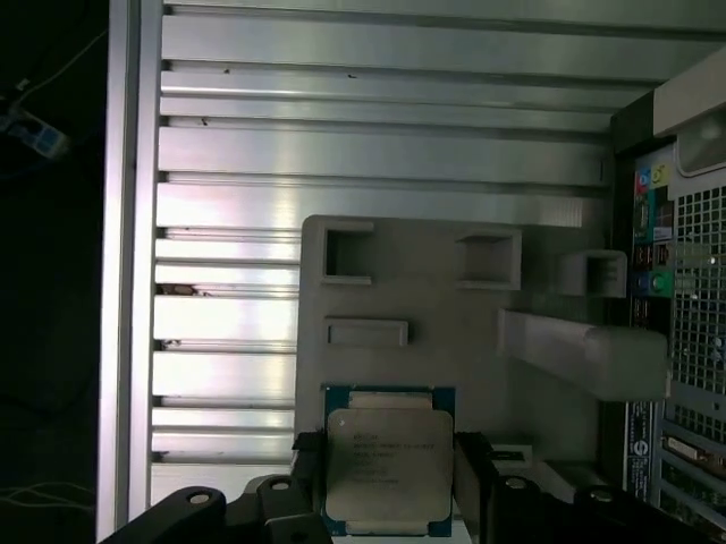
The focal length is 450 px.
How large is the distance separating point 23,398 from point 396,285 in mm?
1188

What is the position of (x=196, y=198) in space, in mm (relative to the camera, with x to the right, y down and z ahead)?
(-116, -55, 314)

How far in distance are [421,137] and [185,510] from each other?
0.282 m

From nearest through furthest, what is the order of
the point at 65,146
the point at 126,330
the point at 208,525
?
the point at 208,525
the point at 126,330
the point at 65,146

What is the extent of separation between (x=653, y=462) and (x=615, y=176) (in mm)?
199

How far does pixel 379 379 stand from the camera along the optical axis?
12.17 inches

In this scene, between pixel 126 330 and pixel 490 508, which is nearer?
pixel 490 508

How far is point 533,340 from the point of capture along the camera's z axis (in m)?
0.260

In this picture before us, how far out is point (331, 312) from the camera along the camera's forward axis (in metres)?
0.310

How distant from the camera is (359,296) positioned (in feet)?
1.021

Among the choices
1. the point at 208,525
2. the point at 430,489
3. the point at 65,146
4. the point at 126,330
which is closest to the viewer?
the point at 208,525

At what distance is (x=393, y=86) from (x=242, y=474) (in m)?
0.295

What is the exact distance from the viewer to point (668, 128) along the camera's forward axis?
257mm

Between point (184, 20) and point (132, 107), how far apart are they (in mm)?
71

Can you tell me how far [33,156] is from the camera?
3.523 feet

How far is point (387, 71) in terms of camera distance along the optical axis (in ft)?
1.049

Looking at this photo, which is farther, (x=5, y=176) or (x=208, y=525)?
(x=5, y=176)

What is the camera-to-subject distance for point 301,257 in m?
0.311

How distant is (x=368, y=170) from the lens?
0.318m

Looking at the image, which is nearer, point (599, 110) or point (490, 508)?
point (490, 508)

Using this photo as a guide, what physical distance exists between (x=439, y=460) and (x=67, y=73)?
1.328m

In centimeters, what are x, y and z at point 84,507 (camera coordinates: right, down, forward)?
(-69.3, 57.2, 110.4)

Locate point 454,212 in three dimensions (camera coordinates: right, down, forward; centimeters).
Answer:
(6.5, -4.6, 31.9)
